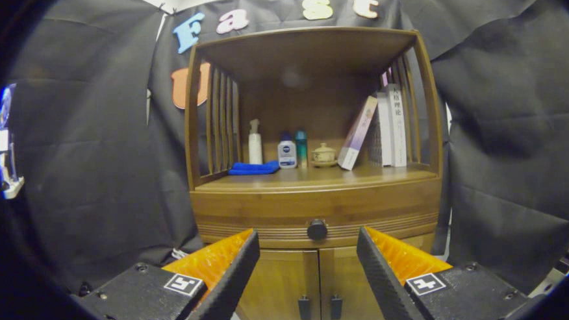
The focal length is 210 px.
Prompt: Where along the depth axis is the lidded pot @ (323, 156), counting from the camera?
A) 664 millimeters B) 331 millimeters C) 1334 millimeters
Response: A) 664 millimeters

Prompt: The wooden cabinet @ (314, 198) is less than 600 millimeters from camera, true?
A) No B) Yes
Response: B) Yes

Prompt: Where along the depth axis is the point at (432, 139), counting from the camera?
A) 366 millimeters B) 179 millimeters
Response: A) 366 millimeters

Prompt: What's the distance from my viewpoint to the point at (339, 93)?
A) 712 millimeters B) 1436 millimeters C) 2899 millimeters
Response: A) 712 millimeters

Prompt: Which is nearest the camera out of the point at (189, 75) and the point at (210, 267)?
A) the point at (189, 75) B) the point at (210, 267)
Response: B) the point at (210, 267)

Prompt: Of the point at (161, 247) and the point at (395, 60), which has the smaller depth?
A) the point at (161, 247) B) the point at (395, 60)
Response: B) the point at (395, 60)

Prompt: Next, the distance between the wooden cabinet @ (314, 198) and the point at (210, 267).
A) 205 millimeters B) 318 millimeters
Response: B) 318 millimeters

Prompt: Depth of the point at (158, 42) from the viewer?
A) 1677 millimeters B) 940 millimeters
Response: B) 940 millimeters

